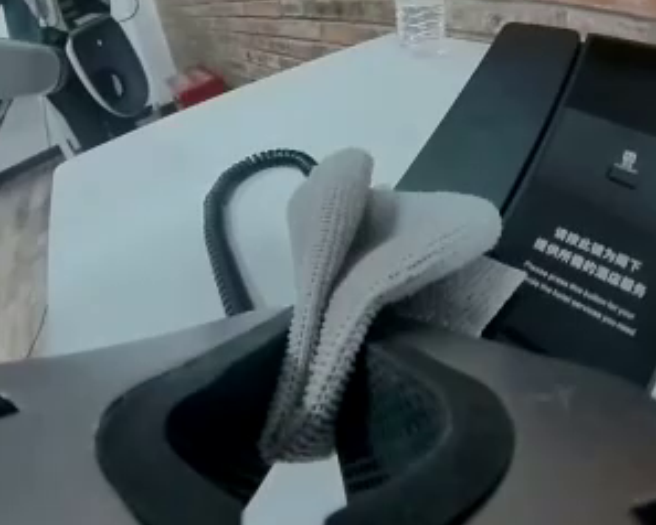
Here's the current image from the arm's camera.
Pixel (429, 67) lies at a distance from the grey cloth located at (347, 239) of about 37.8 centimetres.
Ranking pixel (235, 38) and the grey cloth located at (347, 239) by depth, the farther comes out as pixel (235, 38).
From the viewpoint, pixel (480, 212) is farther than pixel (345, 316) by approximately 2.4 centimetres.
As far as I can tell, pixel (429, 67) is 37.2 centimetres from the camera.
Comparing pixel (180, 62) and pixel (12, 93), the more distant object is pixel (180, 62).
Relative to the camera, pixel (535, 115) sits at a depth of 12.5 centimetres.
